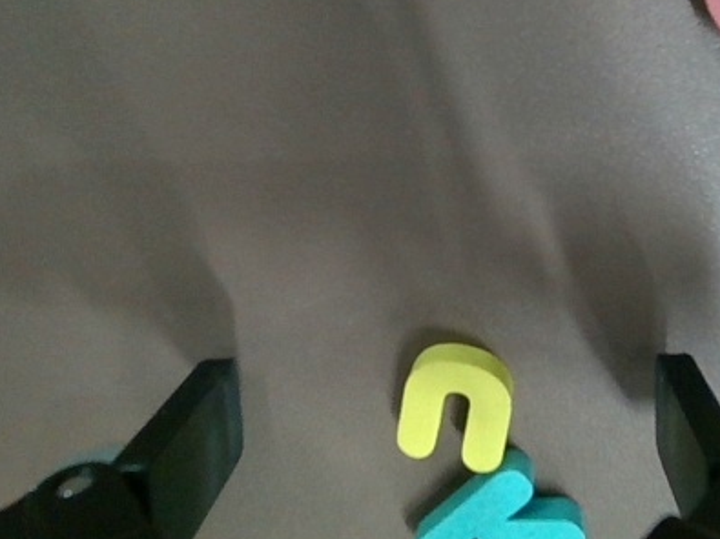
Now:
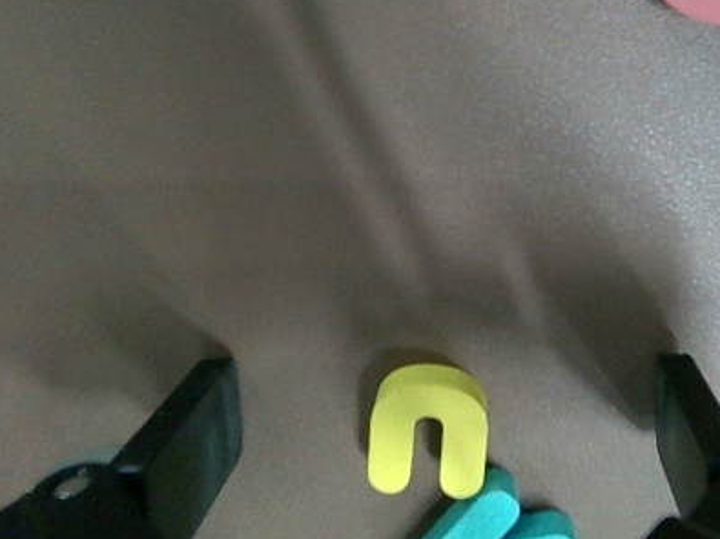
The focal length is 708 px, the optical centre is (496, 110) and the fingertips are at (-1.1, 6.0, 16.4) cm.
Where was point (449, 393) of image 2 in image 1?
[479, 373]
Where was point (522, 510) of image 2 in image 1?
[535, 493]
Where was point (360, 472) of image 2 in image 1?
[389, 435]
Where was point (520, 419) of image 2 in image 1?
[542, 407]
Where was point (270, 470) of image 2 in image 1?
[308, 423]
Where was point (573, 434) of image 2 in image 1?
[591, 428]
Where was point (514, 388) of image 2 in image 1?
[540, 377]
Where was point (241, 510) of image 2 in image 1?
[280, 456]
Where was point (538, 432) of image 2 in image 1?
[558, 422]
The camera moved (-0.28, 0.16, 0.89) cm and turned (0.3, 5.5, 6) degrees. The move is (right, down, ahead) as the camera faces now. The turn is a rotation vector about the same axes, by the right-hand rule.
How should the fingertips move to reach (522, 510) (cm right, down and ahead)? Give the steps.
Same point in image 1: (535, 493)
Lens distortion: small
Without the rotation = (535, 493) rotated by (-0.3, -5.5, -6) degrees = (507, 494)
Parallax in y = 494 - 510 = -16 px
Pixels from centre = 494 - 110 = 384 px
Depth = (focal length × move down - pixels from centre × move ahead) / parallax = (708 × 0.16 - 384 × 0.89) / (-16) = (113.28 - 341.76) / (-16) = -228.48 / (-16) = 14.3 cm
Right of the camera = (x - centre x) × depth / focal length = (522 - 496) × 14.3 / 708 = 0.5 cm
Down from the camera = (y - centre y) × depth / focal length = (510 - 110) × 14.3 / 708 = 8.1 cm
From the fingertips = (right, down, depth) - fingertips = (0.5, 8.1, 14.3) - (-1.1, 6.0, 16.4) = (1.6, 2.1, -2.1) cm
Is that point where the fingertips would close? no
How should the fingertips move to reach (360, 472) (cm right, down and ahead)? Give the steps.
Same point in image 1: (389, 435)
Lens distortion: small
Without the rotation = (389, 435) rotated by (-0.3, -5.5, -6) degrees = (354, 458)
Parallax in y = 458 - 472 = -14 px
Pixels from centre = 458 - 110 = 348 px
Depth = (focal length × move down - pixels from centre × move ahead) / parallax = (708 × 0.16 - 348 × 0.89) / (-14) = (113.28 - 309.72) / (-14) = -196.44 / (-14) = 14.0 cm
Right of the camera = (x - centre x) × depth / focal length = (360 - 496) × 14.0 / 708 = -2.7 cm
Down from the camera = (y - centre y) × depth / focal length = (472 - 110) × 14.0 / 708 = 7.2 cm
From the fingertips = (right, down, depth) - fingertips = (-2.7, 7.2, 14.0) - (-1.1, 6.0, 16.4) = (-1.6, 1.2, -2.4) cm
Is that point where the fingertips would close? maybe
